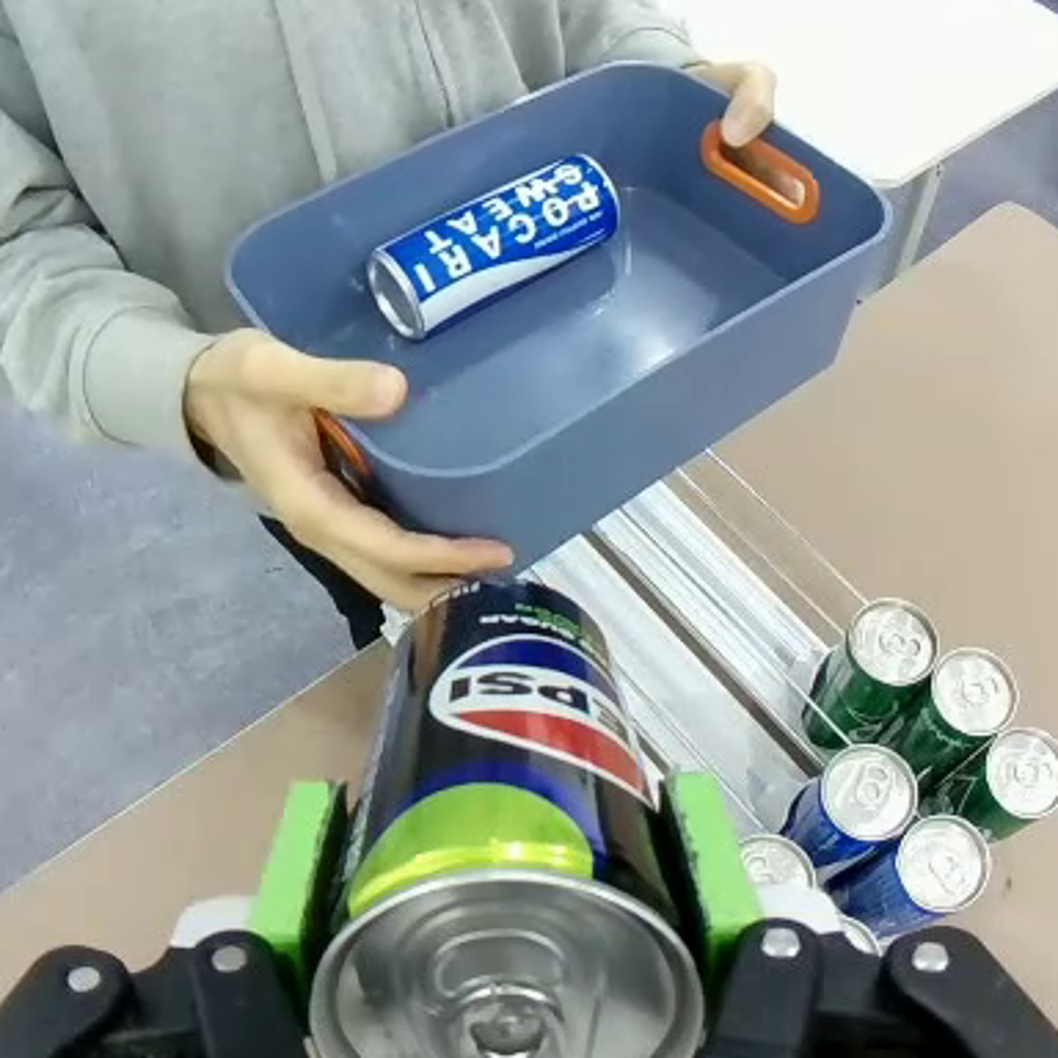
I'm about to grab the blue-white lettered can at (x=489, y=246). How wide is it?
Edge to edge, the blue-white lettered can at (x=489, y=246) spans 4.9 cm.
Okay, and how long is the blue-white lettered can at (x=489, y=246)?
The span of the blue-white lettered can at (x=489, y=246) along its longest direction is 14.1 cm.
